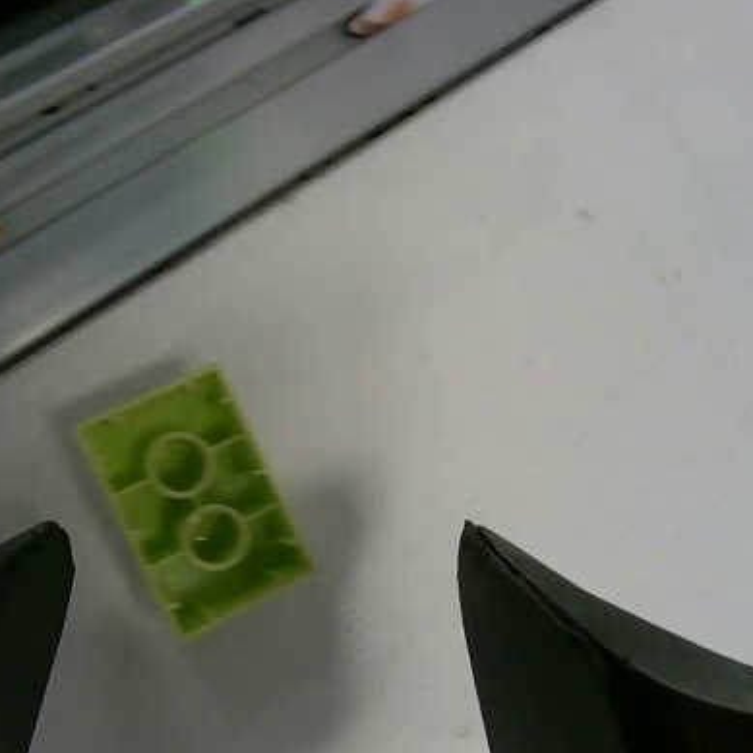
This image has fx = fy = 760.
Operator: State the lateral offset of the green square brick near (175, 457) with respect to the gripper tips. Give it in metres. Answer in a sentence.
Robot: The lateral shift required before the jaws line up with the green square brick near (175, 457) is 0.018 m left.
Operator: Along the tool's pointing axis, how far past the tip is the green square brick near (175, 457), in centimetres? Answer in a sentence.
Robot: The along-axis distance from the fingertips to the green square brick near (175, 457) works out to 1.4 cm.
